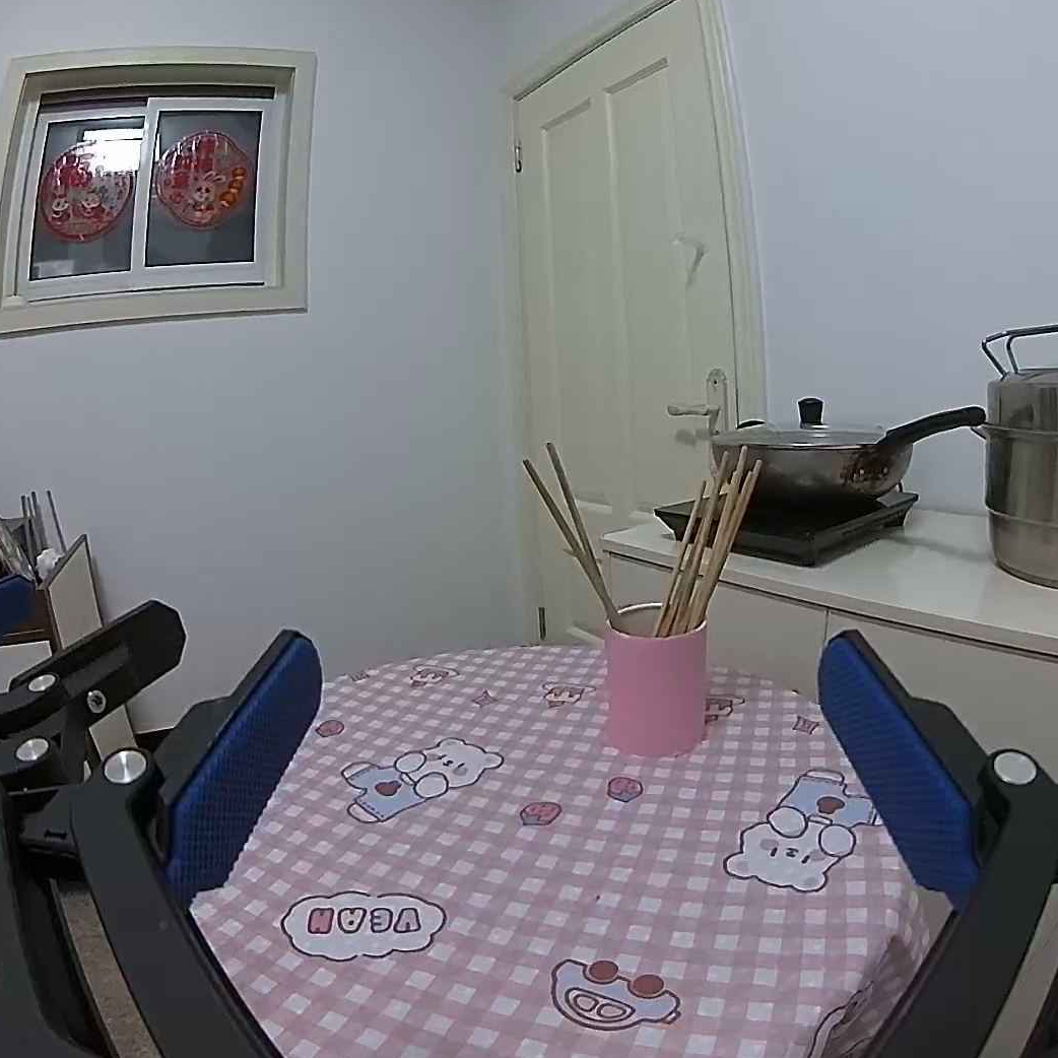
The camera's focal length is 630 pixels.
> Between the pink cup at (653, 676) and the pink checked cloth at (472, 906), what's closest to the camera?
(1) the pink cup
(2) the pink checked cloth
(2)
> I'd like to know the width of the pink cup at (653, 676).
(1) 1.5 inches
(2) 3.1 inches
(2)
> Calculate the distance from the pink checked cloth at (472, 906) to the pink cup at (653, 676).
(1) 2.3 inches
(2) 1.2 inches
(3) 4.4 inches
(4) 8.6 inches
(4)
